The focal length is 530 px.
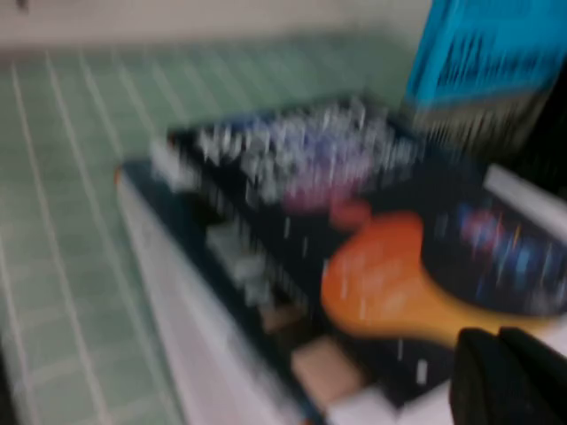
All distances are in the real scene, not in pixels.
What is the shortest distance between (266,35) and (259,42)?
0.02 metres

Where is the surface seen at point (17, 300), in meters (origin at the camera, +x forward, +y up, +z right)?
(0.439, -0.067, -0.211)

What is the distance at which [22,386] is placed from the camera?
0.40 metres

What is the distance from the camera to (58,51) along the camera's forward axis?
715 millimetres

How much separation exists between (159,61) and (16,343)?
443mm

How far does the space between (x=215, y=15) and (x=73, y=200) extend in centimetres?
41.5

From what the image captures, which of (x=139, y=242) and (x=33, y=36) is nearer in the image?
(x=139, y=242)

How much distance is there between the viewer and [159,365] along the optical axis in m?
0.41

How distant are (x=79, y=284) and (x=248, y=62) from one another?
0.43 meters

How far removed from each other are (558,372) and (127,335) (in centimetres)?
38.0

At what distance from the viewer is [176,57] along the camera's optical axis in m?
0.74

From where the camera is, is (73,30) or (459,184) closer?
(459,184)

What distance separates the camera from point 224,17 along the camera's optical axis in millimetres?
812

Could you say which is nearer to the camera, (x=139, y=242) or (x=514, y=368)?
(x=514, y=368)

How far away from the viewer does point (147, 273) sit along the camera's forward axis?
0.47m

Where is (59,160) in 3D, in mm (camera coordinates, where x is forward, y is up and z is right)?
(568, 61, -228)

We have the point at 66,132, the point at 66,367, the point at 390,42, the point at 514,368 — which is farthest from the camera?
the point at 390,42

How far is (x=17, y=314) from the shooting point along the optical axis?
43.0 centimetres

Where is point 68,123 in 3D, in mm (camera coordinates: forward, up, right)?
(615, 109, -237)

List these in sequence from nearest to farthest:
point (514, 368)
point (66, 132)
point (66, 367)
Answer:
point (514, 368) < point (66, 367) < point (66, 132)

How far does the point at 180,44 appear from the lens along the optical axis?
77.4 cm

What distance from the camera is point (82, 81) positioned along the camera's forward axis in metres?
0.68

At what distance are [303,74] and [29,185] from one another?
39.7cm
